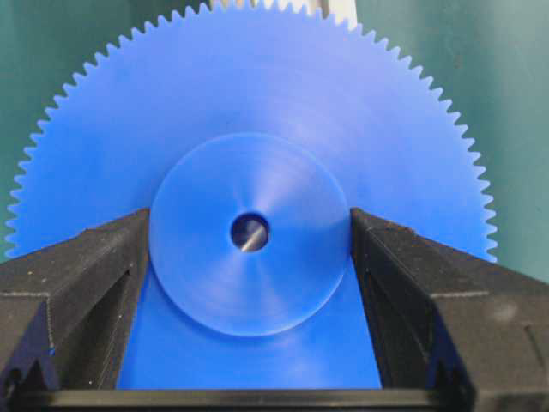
Of the surface at (81, 26) and the surface at (408, 269), which sits deeper in the scene?
=> The surface at (81, 26)
Between the surface at (526, 225) and the surface at (408, 269), how far is it? No need to be exact.
=> 15 cm
What depth would a depth sensor at the camera report for the surface at (544, 255)? No need to be exact.
=> 23 cm
what is distance of the surface at (539, 171) to the camera
No need to be exact.
=> 23 cm
Would you say the surface at (526, 225) lies more than 50 cm from where the camera is? Write 1 for yes and 0 for no.
=> 0
Which is closer to where the photo was taken from, the surface at (132, 227) or the surface at (425, 40)?
=> The surface at (132, 227)
